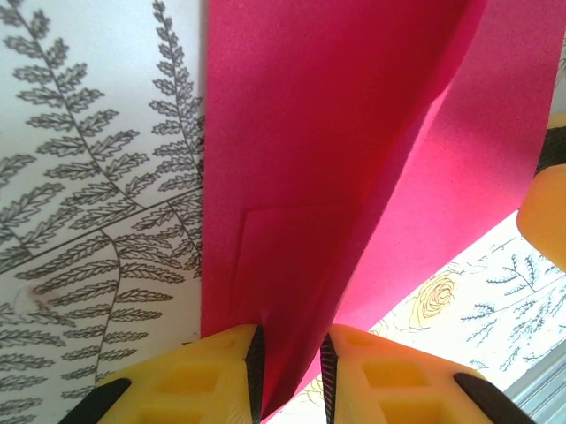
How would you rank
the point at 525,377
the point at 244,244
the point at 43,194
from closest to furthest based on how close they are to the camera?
the point at 43,194 → the point at 244,244 → the point at 525,377

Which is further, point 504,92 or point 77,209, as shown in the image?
point 504,92

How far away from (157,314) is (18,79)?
0.170 feet

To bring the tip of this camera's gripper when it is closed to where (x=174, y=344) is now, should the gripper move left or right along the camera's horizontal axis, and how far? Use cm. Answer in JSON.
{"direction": "left", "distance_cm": 2.9}

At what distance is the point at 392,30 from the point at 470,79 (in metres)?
0.028

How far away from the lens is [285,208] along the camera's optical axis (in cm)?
8.0

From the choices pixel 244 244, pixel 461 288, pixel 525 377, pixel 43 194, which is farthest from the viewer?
pixel 525 377

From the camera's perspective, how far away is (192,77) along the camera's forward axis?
2.48 inches

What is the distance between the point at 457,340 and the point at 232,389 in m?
0.127

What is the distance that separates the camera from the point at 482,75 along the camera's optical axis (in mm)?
88

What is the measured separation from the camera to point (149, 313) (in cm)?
7.7

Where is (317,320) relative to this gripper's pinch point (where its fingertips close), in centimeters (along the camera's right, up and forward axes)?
(0.7, 0.5, 0.0)

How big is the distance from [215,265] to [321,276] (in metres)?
0.029

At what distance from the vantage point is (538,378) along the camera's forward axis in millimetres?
226

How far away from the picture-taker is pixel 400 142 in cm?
8.5

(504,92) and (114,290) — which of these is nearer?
(114,290)

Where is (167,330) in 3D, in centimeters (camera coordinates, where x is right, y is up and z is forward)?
(-2.8, -2.8, 8.0)

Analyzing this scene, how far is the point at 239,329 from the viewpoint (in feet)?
0.276

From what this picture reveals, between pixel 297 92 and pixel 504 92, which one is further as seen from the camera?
pixel 504 92

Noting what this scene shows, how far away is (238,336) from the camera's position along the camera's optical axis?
0.080 metres

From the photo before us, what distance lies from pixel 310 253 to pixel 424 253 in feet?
0.143

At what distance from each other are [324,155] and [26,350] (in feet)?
0.239

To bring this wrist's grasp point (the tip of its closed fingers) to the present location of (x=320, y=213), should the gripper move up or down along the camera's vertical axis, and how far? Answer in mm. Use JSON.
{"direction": "up", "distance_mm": 34}

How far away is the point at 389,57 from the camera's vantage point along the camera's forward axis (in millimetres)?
76

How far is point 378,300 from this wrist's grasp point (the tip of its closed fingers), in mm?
33

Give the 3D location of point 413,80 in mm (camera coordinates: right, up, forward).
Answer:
(30, 31, 80)

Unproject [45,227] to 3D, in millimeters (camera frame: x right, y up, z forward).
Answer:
(-43, -3, 61)
